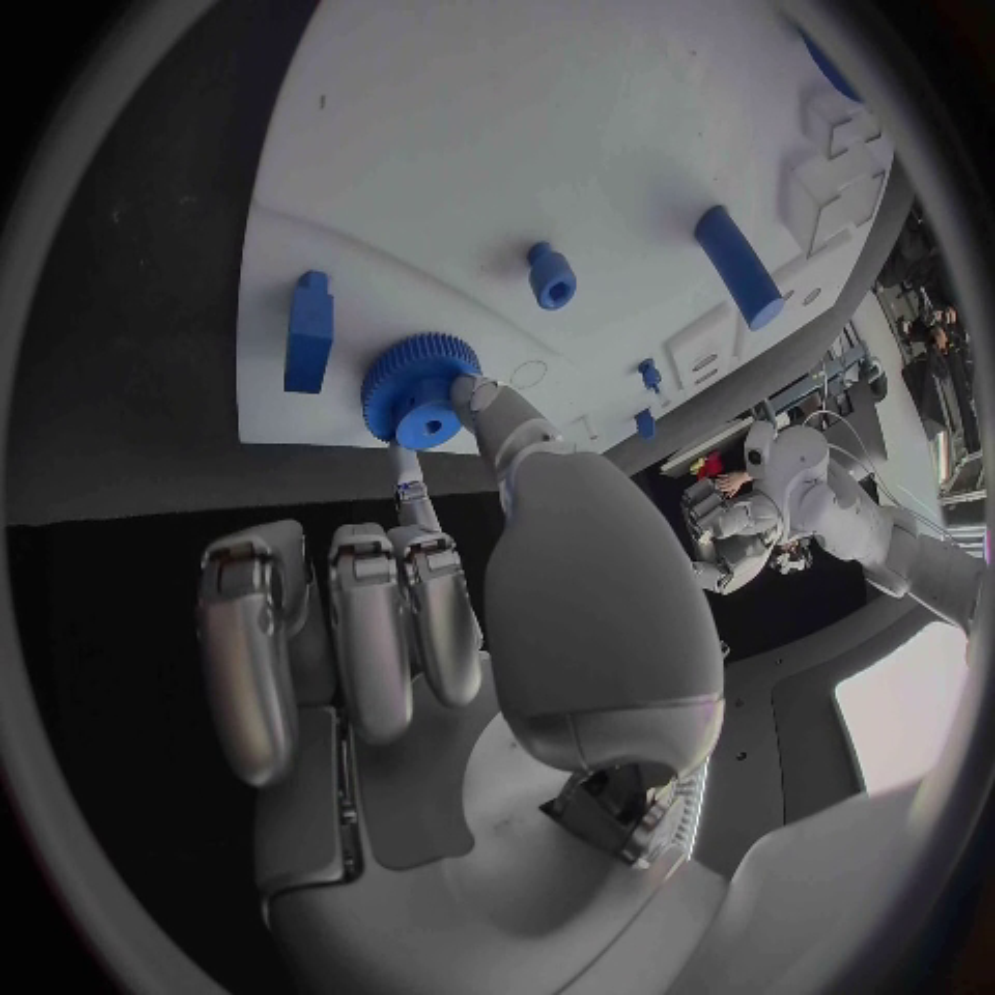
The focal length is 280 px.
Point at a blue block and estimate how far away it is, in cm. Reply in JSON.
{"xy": [309, 334], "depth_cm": 5.9}
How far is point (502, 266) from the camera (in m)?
0.075
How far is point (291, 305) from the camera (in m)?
0.068
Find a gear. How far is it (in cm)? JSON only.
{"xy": [419, 392], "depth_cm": 11.9}
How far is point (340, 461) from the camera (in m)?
0.172
